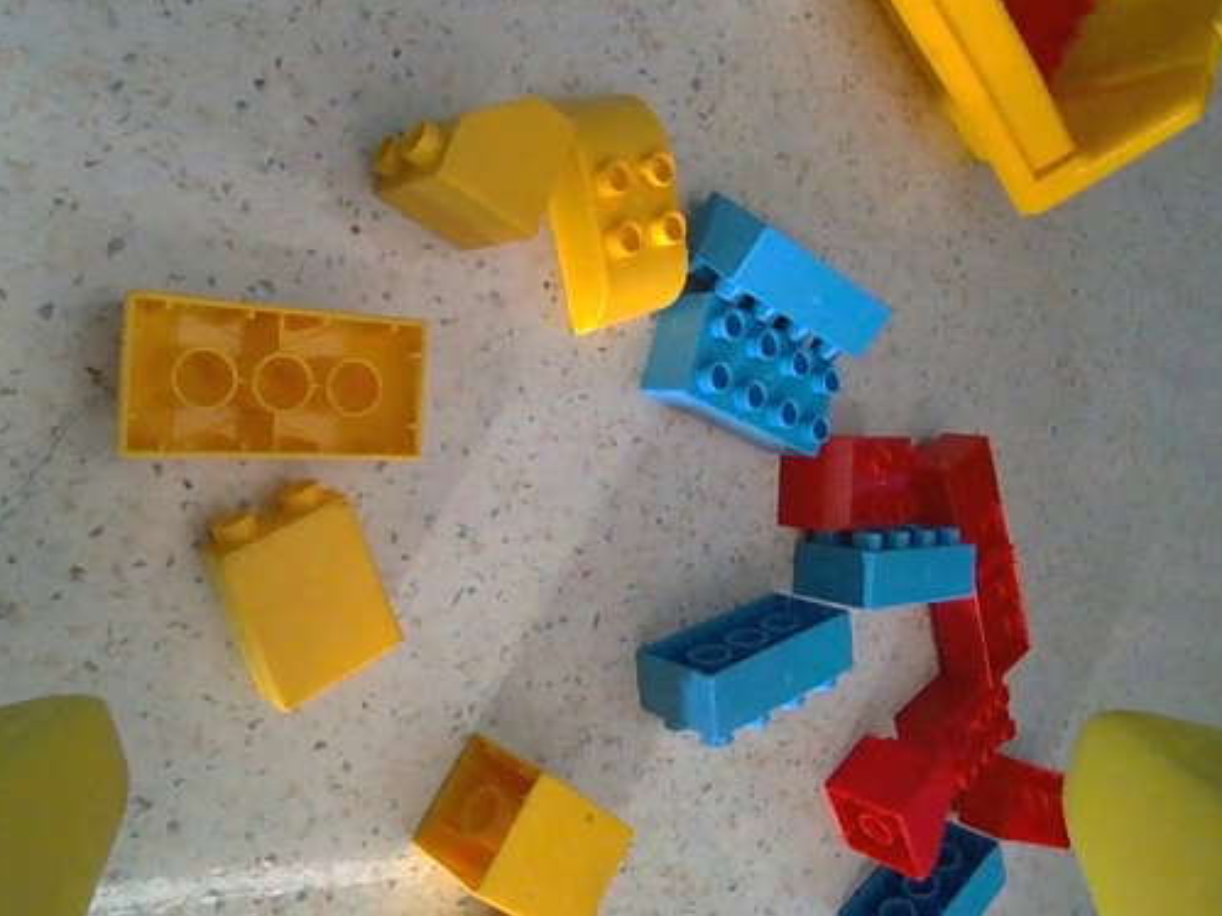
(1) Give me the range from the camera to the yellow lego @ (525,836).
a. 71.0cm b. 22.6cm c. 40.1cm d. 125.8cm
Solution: b. 22.6cm
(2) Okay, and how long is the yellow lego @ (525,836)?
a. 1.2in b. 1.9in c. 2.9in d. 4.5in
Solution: b. 1.9in
